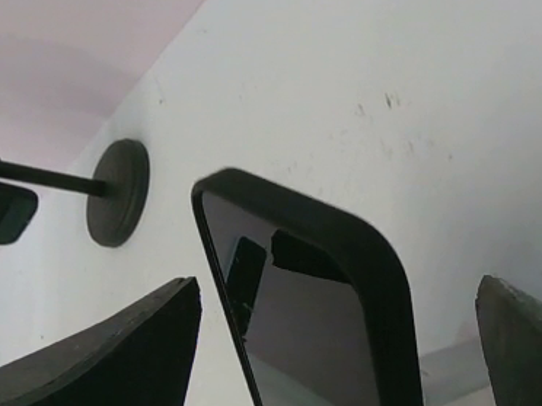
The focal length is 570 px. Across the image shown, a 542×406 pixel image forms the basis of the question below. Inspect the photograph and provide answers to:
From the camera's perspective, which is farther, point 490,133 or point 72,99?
point 72,99

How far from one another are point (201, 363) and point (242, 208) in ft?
1.057

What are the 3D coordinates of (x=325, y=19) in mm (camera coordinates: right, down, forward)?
(39, -129, 403)

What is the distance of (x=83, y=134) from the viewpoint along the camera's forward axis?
2.323 ft

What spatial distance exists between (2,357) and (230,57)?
1.859 ft

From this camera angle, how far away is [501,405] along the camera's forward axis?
12.1 centimetres

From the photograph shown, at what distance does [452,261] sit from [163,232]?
309 mm

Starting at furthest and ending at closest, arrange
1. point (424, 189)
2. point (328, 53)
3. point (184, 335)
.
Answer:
point (328, 53), point (424, 189), point (184, 335)

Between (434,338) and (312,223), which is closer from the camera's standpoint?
(312,223)

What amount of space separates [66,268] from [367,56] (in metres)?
0.479

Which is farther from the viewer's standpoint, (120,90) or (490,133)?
(120,90)

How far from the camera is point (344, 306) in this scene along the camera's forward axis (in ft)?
0.391

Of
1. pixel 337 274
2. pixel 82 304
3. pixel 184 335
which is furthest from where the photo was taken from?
pixel 82 304

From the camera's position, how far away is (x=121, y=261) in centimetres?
58.1

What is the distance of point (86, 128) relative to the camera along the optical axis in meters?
0.698

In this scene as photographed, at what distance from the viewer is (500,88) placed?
277mm

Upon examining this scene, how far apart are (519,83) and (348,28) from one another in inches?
5.66

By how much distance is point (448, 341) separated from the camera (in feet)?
0.883

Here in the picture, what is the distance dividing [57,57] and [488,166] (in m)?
0.471

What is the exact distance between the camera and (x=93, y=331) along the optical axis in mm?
107

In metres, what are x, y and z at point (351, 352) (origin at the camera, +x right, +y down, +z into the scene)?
(0.018, 0.034, 0.126)

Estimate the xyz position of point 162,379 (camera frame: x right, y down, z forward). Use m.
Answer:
(-0.022, 0.037, 0.121)

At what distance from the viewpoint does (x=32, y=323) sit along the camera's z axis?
29.35 inches
